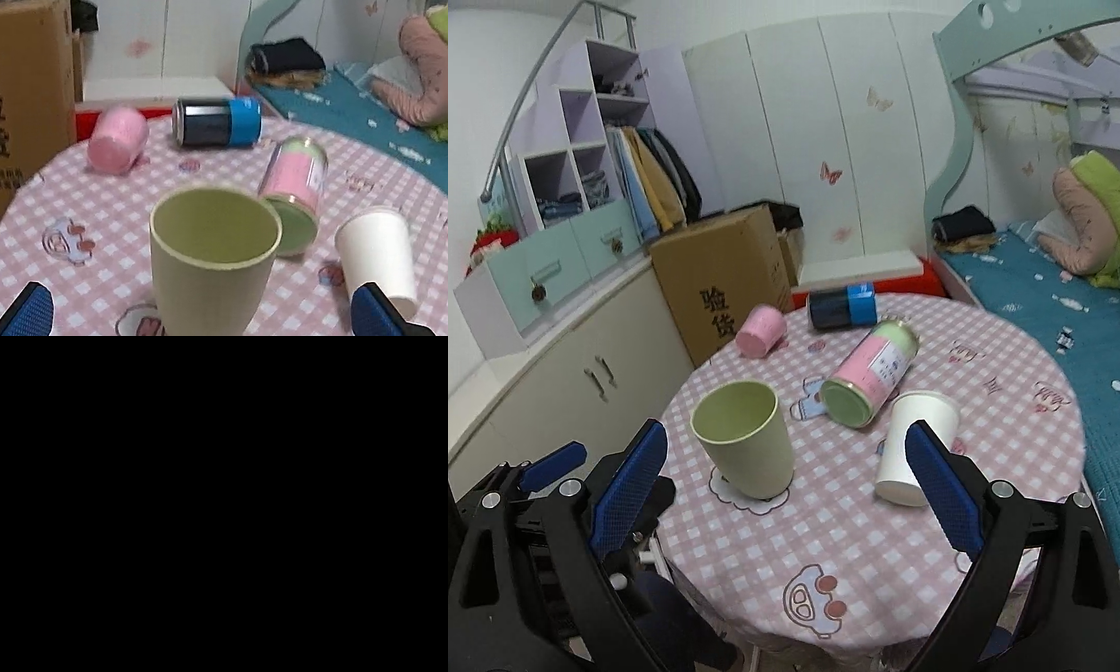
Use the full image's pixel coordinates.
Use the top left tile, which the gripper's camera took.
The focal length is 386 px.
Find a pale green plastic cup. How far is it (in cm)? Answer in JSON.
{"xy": [212, 269], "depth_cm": 19.5}
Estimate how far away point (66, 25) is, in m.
1.097
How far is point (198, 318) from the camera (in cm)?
22.3
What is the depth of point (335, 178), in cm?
48.5
